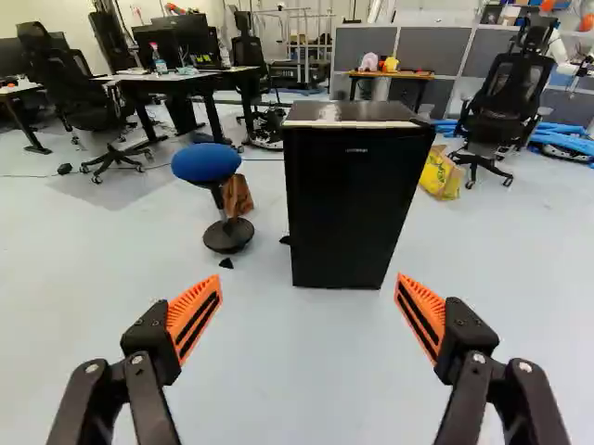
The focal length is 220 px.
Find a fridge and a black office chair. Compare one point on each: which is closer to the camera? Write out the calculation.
Fridge: at (352, 205), depth ≈ 80.4 cm
Black office chair: at (88, 108), depth ≈ 179.7 cm
Depths: 80.4 < 179.7
Answer: fridge
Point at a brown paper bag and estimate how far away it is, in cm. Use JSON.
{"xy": [238, 196], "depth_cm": 151.2}
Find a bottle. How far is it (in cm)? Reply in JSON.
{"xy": [159, 64], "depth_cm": 170.0}
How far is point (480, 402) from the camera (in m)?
0.086
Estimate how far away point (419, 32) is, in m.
2.553
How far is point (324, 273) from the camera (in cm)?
106.3
